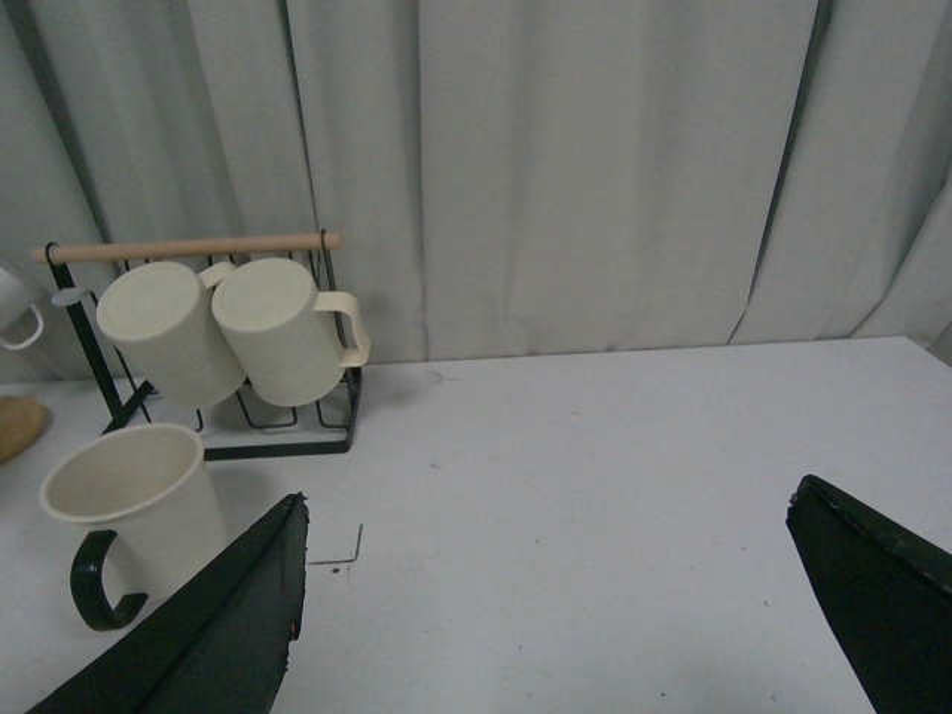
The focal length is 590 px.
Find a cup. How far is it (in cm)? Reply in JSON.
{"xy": [134, 491], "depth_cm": 41.9}
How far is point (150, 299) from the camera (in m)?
0.424
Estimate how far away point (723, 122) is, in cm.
49.8
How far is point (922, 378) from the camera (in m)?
0.601
